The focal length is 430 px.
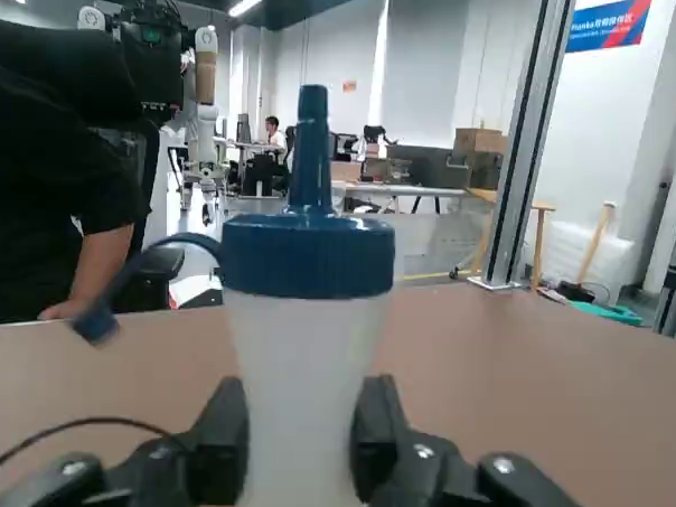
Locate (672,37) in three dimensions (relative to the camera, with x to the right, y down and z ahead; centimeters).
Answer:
(209.8, -135.7, 273.1)

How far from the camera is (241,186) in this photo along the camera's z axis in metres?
5.798

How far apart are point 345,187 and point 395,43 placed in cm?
412.7

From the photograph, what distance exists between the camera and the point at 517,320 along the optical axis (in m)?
0.517

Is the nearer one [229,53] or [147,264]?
[147,264]

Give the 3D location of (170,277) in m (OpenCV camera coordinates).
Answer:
(-0.316, 0.045, 0.814)

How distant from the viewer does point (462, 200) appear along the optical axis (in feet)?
9.865

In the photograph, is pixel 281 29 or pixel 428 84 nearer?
pixel 428 84

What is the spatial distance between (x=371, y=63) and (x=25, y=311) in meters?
5.595

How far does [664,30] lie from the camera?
273.7 centimetres

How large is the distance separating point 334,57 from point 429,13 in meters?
1.532

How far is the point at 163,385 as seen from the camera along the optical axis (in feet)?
1.031

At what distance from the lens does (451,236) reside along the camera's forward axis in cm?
284.7

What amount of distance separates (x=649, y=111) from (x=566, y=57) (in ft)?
2.505

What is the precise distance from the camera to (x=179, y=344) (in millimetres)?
380

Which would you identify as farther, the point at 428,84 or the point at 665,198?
the point at 428,84

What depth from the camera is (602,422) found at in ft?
1.055
